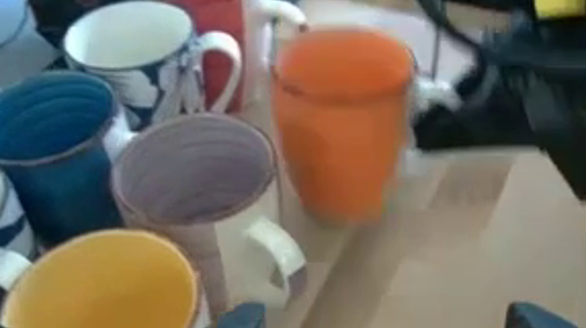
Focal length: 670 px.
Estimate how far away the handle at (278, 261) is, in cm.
35.1
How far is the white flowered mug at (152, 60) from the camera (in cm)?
44.4
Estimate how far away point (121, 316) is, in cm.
33.2
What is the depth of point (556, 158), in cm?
32.0
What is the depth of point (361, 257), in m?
0.49
